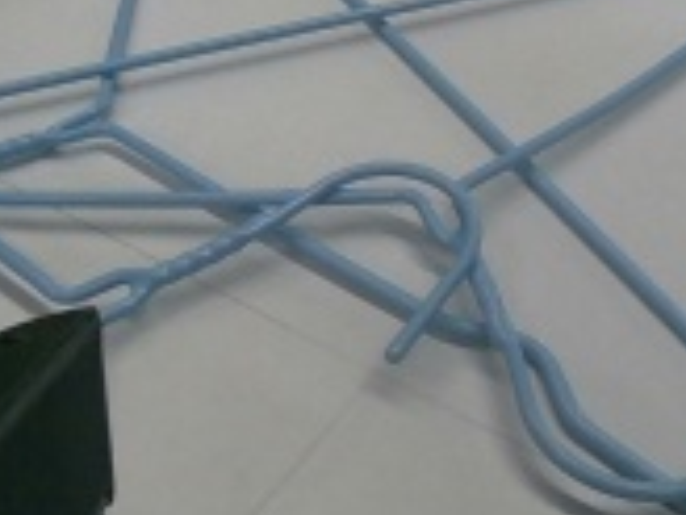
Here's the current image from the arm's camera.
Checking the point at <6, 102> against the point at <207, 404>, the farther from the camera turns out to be the point at <6, 102>.
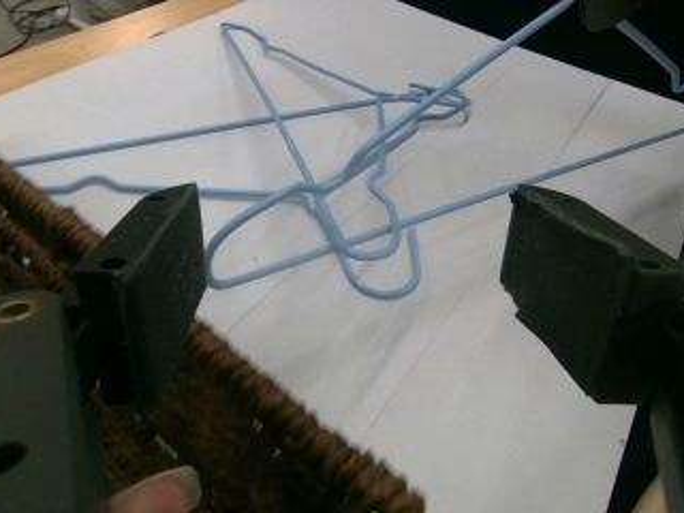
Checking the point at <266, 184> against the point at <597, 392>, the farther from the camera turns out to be the point at <266, 184>.
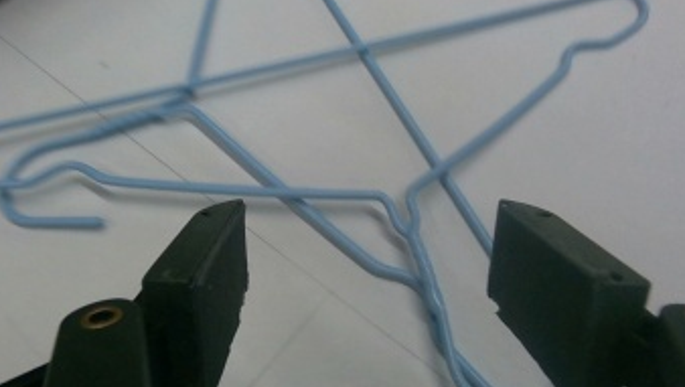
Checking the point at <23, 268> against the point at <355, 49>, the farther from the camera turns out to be the point at <355, 49>.
